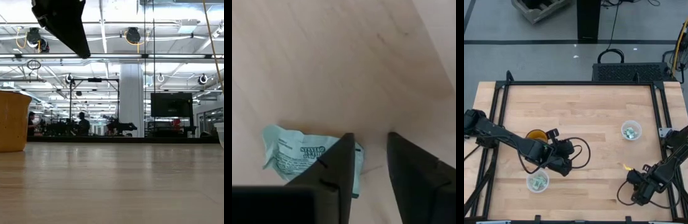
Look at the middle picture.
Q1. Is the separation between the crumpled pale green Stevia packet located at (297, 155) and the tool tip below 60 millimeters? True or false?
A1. True

